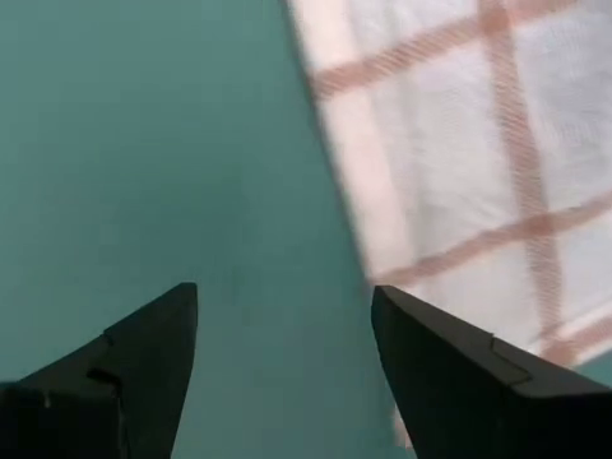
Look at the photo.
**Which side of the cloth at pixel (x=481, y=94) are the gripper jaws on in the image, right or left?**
left

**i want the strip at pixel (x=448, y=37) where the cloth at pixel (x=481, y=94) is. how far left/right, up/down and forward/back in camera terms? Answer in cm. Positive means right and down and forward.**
[+1.1, +1.4, +0.4]

